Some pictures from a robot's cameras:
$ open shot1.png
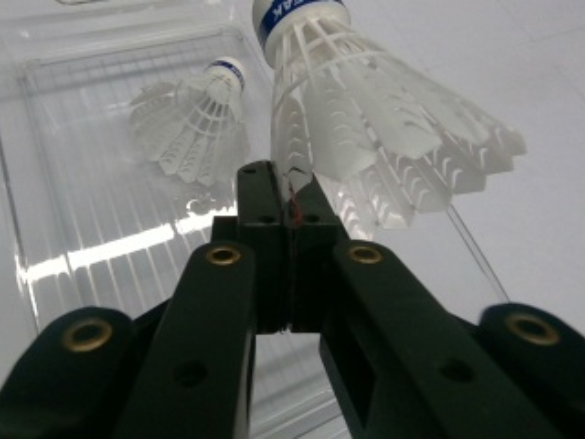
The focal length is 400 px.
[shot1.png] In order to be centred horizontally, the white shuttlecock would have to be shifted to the right.
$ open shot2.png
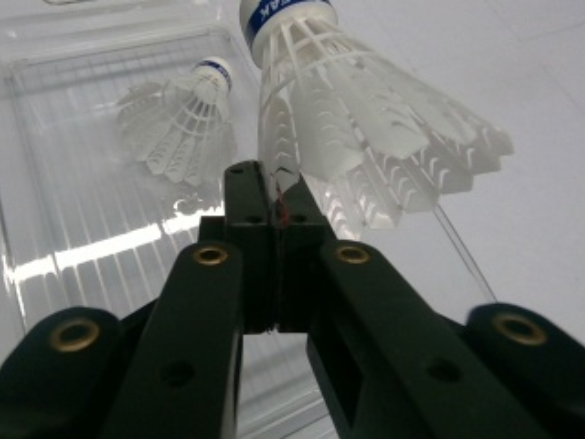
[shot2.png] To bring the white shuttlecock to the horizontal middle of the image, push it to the right.
